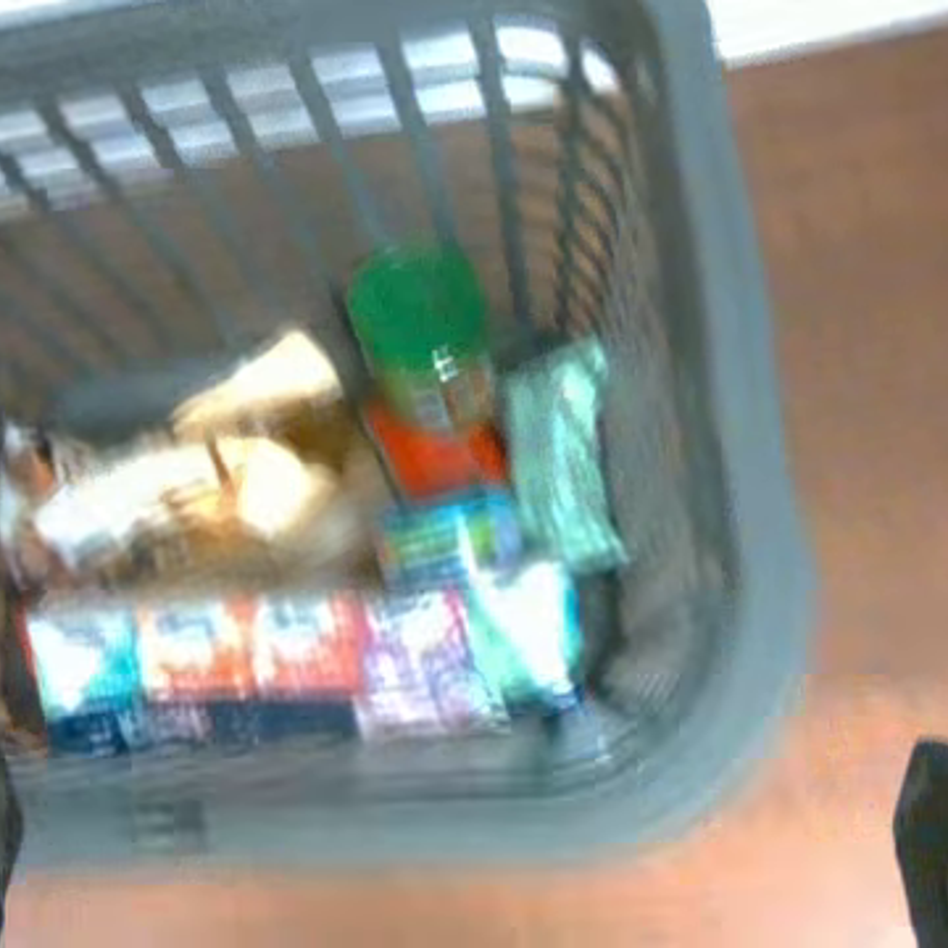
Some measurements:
The span of the green-lidded jar from edge to edge is 6.1 cm.
The span of the green-lidded jar along its longest direction is 9.3 cm.
The green-lidded jar sits 43.5 cm from the camera.
